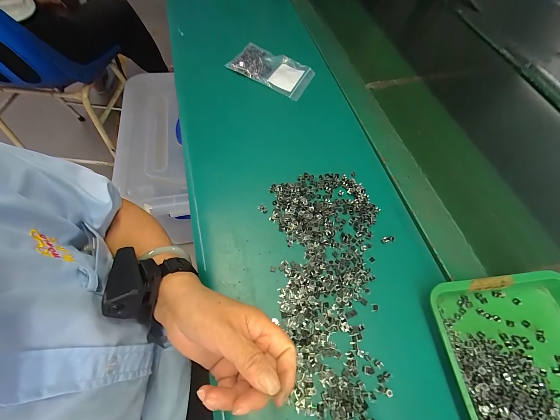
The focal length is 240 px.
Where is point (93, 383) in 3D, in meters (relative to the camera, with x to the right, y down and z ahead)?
(-0.145, 0.135, 0.188)

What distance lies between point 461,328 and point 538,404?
0.08 meters

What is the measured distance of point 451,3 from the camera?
74.9 centimetres

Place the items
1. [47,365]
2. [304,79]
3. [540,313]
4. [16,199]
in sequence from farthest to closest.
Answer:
[304,79]
[540,313]
[16,199]
[47,365]

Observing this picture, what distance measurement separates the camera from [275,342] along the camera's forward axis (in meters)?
0.22

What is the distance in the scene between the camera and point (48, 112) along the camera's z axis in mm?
1216

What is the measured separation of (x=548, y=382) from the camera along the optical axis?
0.823 ft

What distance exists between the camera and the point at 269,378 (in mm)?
195

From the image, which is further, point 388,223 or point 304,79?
point 304,79

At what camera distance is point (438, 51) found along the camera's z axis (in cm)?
94.9

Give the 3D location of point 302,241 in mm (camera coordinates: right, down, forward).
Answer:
(29, 42, 315)

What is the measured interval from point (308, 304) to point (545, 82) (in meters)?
0.71

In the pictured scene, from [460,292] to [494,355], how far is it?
6.8 cm

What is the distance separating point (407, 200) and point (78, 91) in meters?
1.11

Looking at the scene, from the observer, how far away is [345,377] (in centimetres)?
25.0

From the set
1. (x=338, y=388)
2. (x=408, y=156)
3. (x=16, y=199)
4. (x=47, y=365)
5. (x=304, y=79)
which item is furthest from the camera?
(x=304, y=79)

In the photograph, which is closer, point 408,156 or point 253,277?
point 253,277

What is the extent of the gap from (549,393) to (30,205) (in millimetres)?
520

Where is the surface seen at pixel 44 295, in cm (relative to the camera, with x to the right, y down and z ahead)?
(-16.8, 6.1, 17.3)

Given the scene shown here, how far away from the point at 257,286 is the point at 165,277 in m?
0.10

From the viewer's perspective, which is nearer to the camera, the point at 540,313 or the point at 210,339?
the point at 210,339

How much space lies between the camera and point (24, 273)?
172 mm

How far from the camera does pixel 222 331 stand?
0.20 metres
